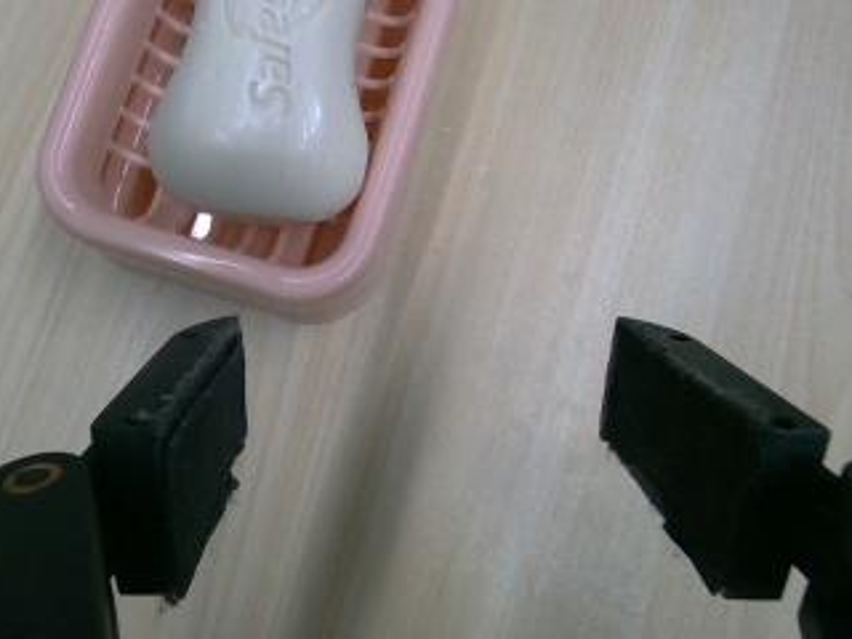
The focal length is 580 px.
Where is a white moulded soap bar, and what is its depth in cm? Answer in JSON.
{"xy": [259, 134], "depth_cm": 12.3}
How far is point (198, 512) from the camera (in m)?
0.08
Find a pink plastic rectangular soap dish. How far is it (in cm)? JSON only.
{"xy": [166, 235], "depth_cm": 13.6}
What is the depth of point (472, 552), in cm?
16.0
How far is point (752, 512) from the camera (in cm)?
7.0
